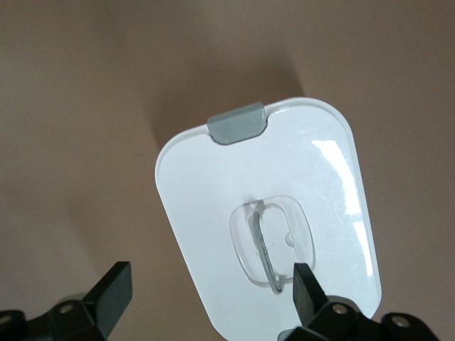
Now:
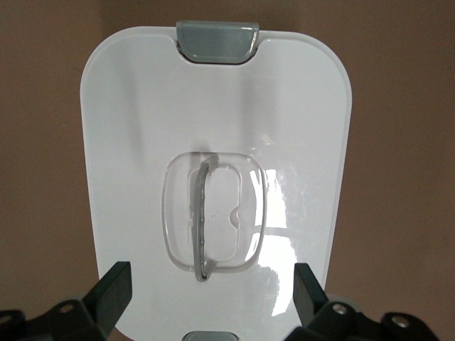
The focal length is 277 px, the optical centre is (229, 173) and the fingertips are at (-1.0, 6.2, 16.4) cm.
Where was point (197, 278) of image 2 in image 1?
[274, 292]
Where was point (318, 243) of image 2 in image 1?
[360, 242]
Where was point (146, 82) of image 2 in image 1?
[198, 168]
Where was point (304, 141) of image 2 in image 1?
[323, 173]
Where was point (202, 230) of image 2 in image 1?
[267, 256]
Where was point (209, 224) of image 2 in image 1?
[271, 250]
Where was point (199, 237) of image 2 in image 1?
[267, 262]
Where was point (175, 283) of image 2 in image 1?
[259, 298]
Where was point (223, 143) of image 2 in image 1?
[264, 191]
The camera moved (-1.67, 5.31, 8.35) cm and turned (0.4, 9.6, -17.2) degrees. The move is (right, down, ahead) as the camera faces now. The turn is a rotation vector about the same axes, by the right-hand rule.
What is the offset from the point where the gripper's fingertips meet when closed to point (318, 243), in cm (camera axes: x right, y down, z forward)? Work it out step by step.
In image 1: (360, 242)
Lens distortion: small
Corrected for the turn = (360, 242) rotated by (-0.4, -9.6, 17.2) degrees = (283, 267)
Disparity in x = 283 − 318 = -35 px
Pixels from centre = 283 − 229 = 54 px
Depth = (focal length × move right − pixels from centre × move ahead) / disparity = (277 × (-1.67) − 54 × 8.35) / (-35) = (-462.59 − 450.9) / (-35) = -913.49 / (-35) = 26.1 cm
Right of the camera = (x − centre x) × depth / focal length = (318 − 229) × 26.1 / 277 = 8.4 cm
Down from the camera = (y − centre y) × depth / focal length = (243 − 173) × 26.1 / 277 = 6.6 cm
From the fingertips = (right, down, depth) − fingertips = (8.4, 6.6, 26.1) − (-1.0, 6.2, 16.4) = (9.4, 0.4, 9.7) cm
Between the fingers? no
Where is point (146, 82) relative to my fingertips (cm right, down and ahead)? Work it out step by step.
In image 1: (198, 168)
Lens distortion: small
Corrected for the turn = (198, 168) rotated by (-0.4, -9.6, 17.2) degrees = (153, 153)
Disparity in y = 153 − 82 = 71 px
Pixels from centre = 153 − 173 = -20 px
Depth = (focal length × move down − pixels from centre × move ahead) / disparity = (277 × 5.31 − (-20) × 8.35) / 71 = (1470.87 − (-167)) / 71 = 1637.87 / 71 = 23.1 cm
Right of the camera = (x − centre x) × depth / focal length = (146 − 229) × 23.1 / 277 = -6.9 cm
Down from the camera = (y − centre y) × depth / focal length = (82 − 173) × 23.1 / 277 = -7.6 cm
From the fingertips = (right, down, depth) − fingertips = (-6.9, -7.6, 23.1) − (-1.0, 6.2, 16.4) = (-5.9, -13.8, 6.7) cm
Between the fingers? no
